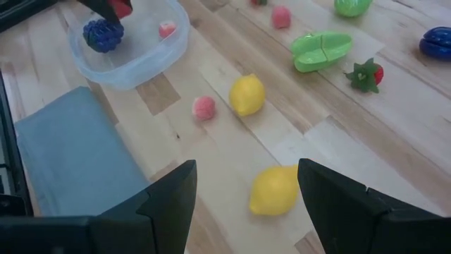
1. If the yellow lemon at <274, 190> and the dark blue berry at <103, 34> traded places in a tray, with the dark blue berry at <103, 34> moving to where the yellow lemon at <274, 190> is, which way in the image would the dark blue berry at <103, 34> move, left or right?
right
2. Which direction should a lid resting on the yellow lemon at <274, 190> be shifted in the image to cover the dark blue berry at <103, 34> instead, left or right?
left
